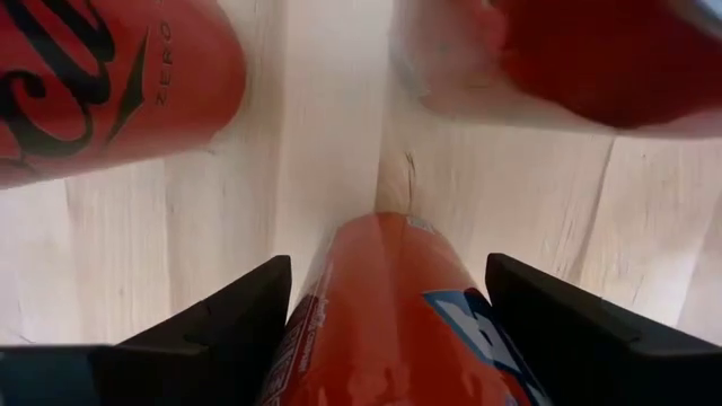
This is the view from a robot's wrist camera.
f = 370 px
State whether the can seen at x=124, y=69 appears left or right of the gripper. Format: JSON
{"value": "left"}

